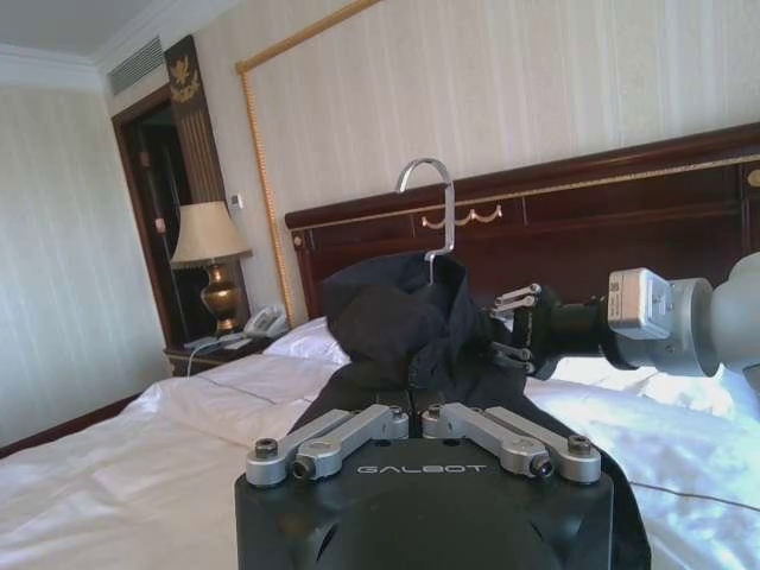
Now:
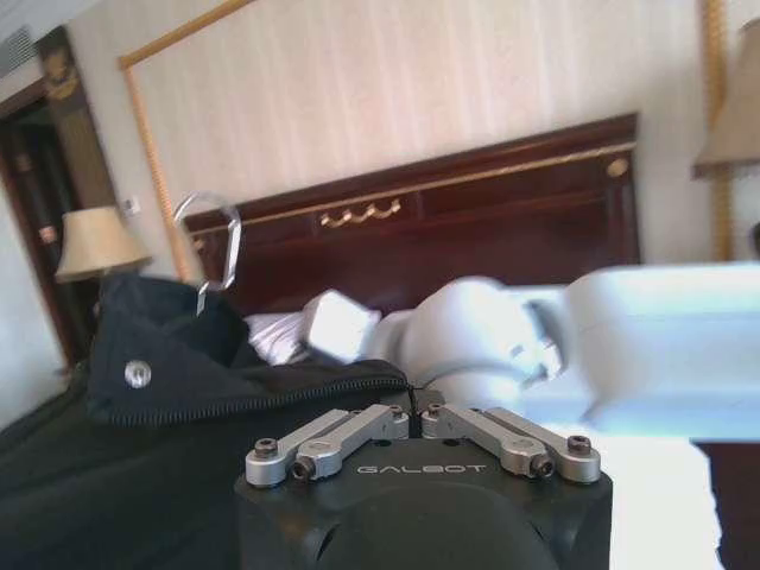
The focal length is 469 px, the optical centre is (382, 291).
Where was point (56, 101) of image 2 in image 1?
[178, 104]
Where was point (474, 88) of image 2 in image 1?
[594, 92]
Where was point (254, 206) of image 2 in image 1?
[354, 205]
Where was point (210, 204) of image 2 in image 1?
[311, 203]
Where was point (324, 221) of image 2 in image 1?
[424, 223]
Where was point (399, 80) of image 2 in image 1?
[512, 83]
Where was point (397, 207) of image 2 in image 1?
[501, 212]
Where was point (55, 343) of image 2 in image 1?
[160, 326]
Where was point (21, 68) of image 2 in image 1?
[151, 74]
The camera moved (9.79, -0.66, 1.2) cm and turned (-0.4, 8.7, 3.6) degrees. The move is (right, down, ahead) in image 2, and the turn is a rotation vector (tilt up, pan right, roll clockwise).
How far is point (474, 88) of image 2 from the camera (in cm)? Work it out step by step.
Match in image 1: (594, 92)
Lens distortion: small
Without the rotation = (594, 92) rotated by (0.4, -8.7, -3.6) degrees = (502, 88)
Disparity in x = 502 − 474 = 28 px
Pixels from centre = 502 − 382 = 120 px
Depth = (focal length × move right − pixels from centre × move ahead) / disparity = (469 × 9.79 − 120 × 1.2) / 28 = (4591.51 − 144) / 28 = 4447.51 / 28 = 158.8 cm
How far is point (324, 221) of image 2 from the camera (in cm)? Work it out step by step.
Match in image 1: (424, 223)
Lens distortion: small
Without the rotation = (424, 223) rotated by (0.4, -8.7, -3.6) degrees = (348, 219)
Disparity in x = 348 − 324 = 24 px
Pixels from centre = 348 − 382 = -34 px
Depth = (focal length × move right − pixels from centre × move ahead) / disparity = (469 × 9.79 − (-34) × 1.2) / 24 = (4591.51 − (-40.8)) / 24 = 4632.31 / 24 = 193.0 cm
